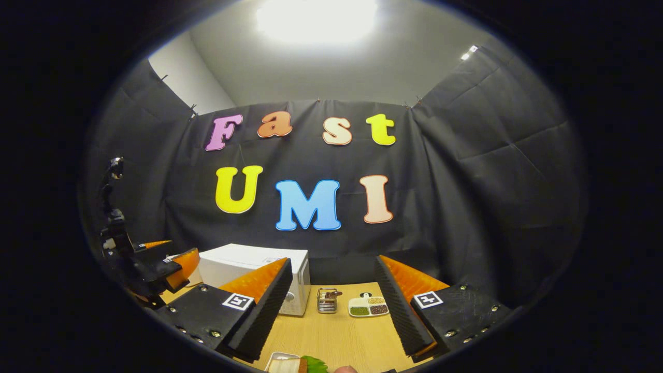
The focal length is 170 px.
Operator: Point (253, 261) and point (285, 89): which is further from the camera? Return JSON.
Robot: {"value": "point (285, 89)"}
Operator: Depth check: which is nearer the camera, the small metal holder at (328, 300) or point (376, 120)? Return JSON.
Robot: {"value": "small metal holder at (328, 300)"}
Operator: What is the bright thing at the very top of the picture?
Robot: It is a bright ceiling light.
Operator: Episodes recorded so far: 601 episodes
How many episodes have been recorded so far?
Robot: 601 episodes
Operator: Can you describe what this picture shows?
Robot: A fisheye view past a gripper's black and orange jaws shows a wooden table with a white box-like appliance and small food items, in front of a black curtain with colorful letters spelling "Fast UMI".
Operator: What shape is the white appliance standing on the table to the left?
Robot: It is shaped like a rectangular box.
